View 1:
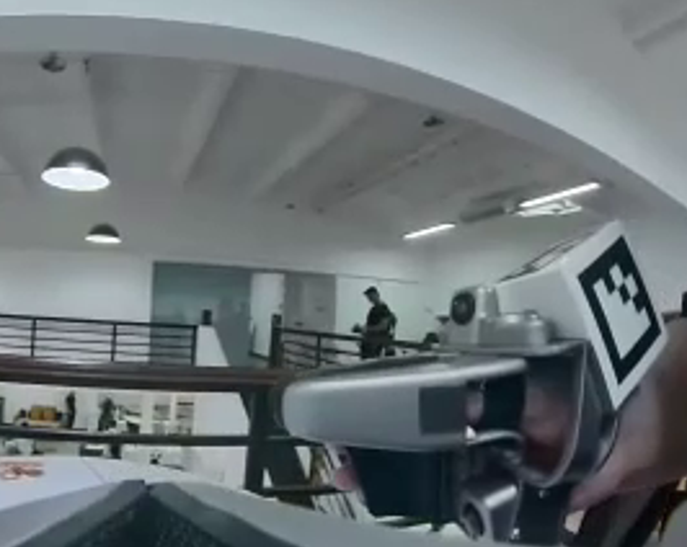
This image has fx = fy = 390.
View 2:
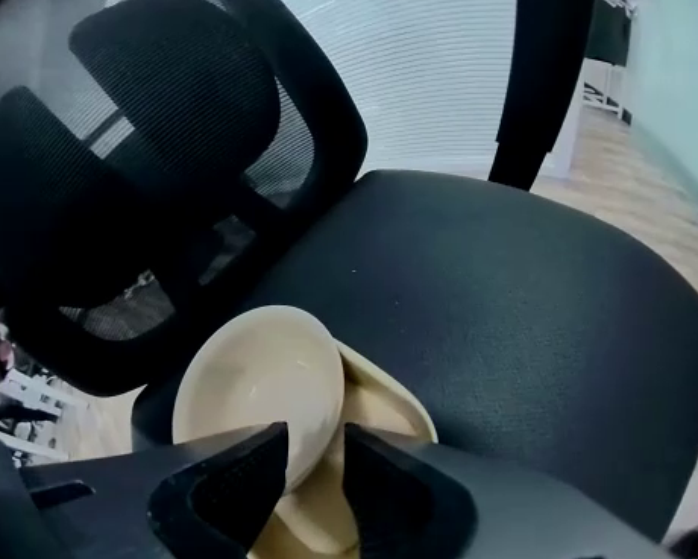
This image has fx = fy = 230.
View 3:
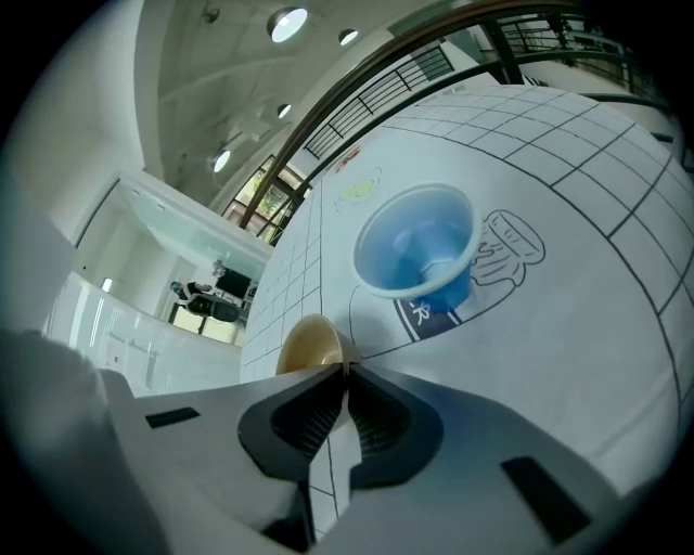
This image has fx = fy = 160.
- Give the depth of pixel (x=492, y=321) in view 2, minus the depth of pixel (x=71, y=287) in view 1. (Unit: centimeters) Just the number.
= -458
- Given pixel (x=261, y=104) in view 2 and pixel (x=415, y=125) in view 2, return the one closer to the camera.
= pixel (x=261, y=104) in view 2
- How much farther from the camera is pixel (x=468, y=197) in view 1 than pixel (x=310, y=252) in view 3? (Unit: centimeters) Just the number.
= 607
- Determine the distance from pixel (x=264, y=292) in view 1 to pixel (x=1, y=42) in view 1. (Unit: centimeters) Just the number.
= 556
